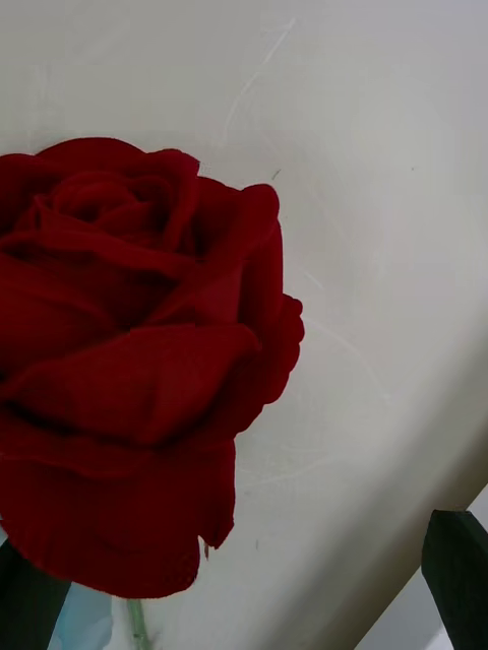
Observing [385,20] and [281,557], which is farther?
[281,557]

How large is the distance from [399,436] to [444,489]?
1.71 inches

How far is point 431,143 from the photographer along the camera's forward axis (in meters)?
0.12

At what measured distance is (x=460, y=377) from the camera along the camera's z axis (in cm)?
15.7

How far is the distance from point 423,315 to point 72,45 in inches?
5.21

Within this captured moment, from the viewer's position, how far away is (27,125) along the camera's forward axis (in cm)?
9.7

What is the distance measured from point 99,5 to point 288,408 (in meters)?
0.13

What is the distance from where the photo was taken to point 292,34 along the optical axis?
0.10m

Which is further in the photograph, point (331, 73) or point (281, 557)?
point (281, 557)

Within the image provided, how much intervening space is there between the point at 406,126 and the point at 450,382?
0.317ft

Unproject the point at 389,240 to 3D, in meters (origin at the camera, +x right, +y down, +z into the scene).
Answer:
(0.049, -0.028, 0.130)

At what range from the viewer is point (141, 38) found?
0.10m

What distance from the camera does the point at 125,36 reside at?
0.10 meters

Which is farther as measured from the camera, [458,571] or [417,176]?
[417,176]

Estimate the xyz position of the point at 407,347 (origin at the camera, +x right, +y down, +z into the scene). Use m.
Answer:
(0.062, 0.008, 0.146)

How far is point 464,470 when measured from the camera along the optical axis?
0.18 meters

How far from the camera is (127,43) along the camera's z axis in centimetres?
9.6

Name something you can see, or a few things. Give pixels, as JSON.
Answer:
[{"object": "red flowers", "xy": [122, 366]}]
